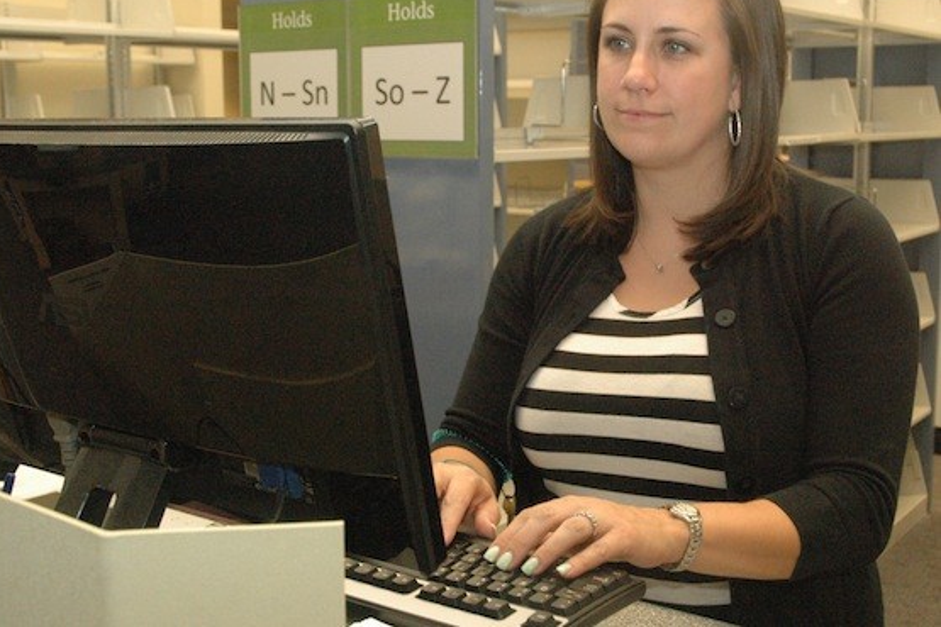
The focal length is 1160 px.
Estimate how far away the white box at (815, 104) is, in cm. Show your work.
Edge pixels: (781, 112), (857, 112)
Actual size ≈ 24.6 cm
Apparent size = 857 - 781 = 76 px
Distance from the camera = focal length * actual size / apparent size = 1160 * 24.6 / 76 = 375.5 cm
